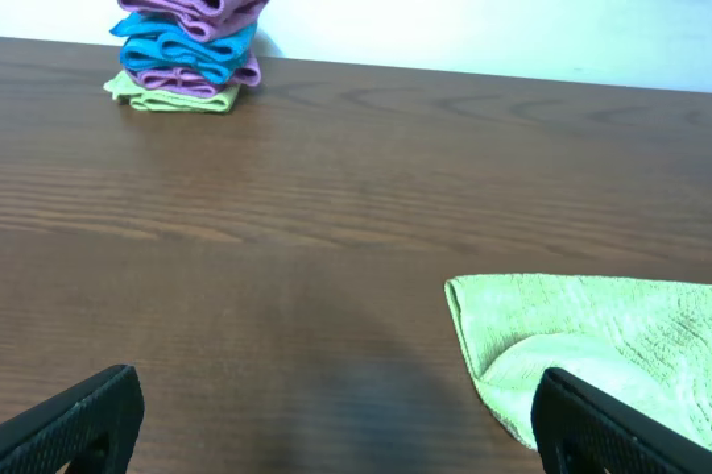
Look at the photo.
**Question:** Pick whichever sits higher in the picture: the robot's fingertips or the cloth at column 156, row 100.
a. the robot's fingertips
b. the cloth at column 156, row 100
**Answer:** b.

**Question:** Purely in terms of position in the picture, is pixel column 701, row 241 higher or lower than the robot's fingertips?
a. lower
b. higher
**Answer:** b.

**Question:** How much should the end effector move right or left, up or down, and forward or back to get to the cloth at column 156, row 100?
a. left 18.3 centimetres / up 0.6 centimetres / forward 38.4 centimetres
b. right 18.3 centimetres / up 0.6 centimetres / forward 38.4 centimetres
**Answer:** a.

